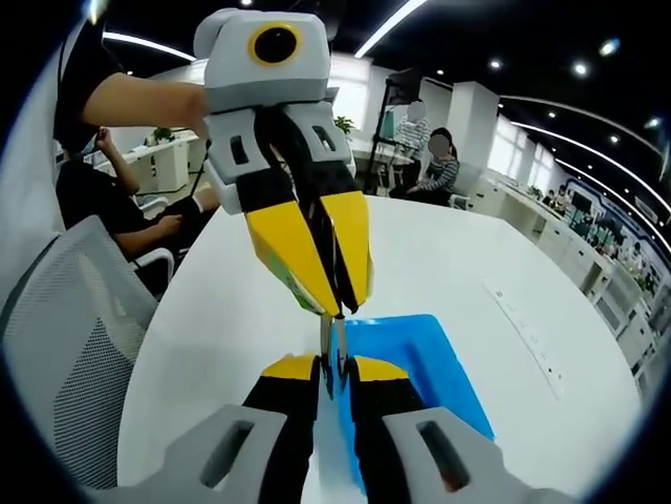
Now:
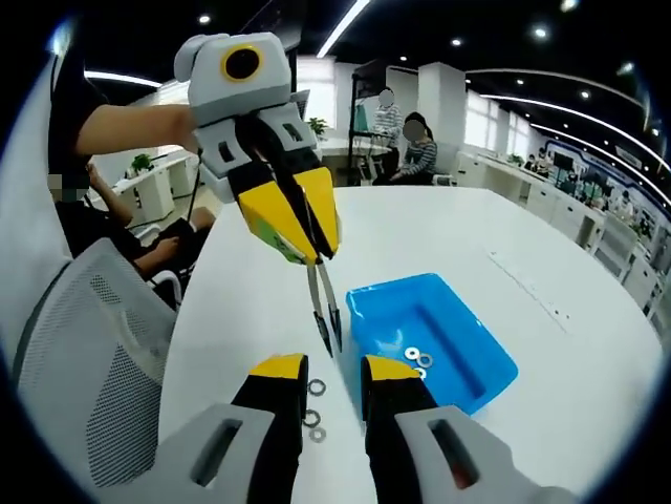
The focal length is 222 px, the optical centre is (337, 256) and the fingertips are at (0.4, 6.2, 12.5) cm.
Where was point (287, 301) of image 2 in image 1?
[280, 314]
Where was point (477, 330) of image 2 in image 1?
[462, 384]
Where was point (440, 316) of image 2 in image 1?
[429, 362]
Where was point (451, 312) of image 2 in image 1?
[440, 359]
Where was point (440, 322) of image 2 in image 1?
[428, 368]
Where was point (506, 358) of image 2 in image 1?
[484, 423]
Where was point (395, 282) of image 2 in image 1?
[393, 319]
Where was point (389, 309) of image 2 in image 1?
[381, 344]
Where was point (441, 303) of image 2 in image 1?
[433, 348]
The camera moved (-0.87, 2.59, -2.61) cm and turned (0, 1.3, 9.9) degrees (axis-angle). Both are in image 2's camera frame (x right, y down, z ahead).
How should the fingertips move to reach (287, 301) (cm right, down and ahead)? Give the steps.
Match in image 1: (280, 314)
Lens distortion: too large to triangulate
Depth by eye: about 29.1 cm
Right of the camera: about -6.7 cm
Down from the camera: about 6.2 cm
From the fingertips = (right, down, depth) - fingertips = (-6.7, 6.2, 29.1) - (0.4, 6.2, 12.5) = (-7.1, 0.0, 16.6) cm
Would the fingertips close on that exact spot? no
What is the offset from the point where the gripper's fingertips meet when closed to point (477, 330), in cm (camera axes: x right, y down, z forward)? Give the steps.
Match in image 1: (462, 384)
Lens distortion: too large to triangulate
Depth by eye: about 18.8 cm
Right of the camera: about 14.6 cm
Down from the camera: about 7.7 cm
From the fingertips = (right, down, depth) - fingertips = (14.6, 7.7, 18.8) - (0.4, 6.2, 12.5) = (14.2, 1.5, 6.3) cm
Would the fingertips close on that exact spot? no
